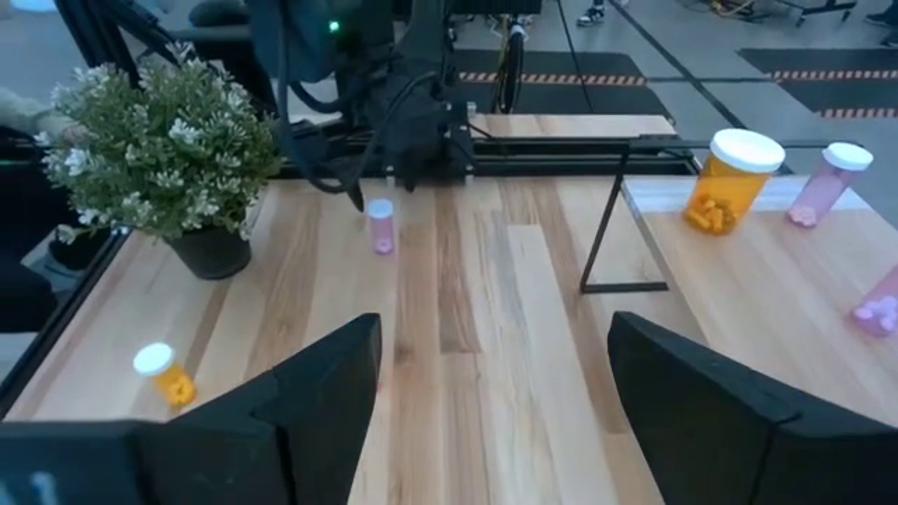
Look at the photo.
hey, could you tell me where the pink bottle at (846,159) is compared to the gripper's fingertips? i'd like x, y, z in centimeters, with the camera's axes being x right, y up, z backward. 26.2, 8.5, -20.3
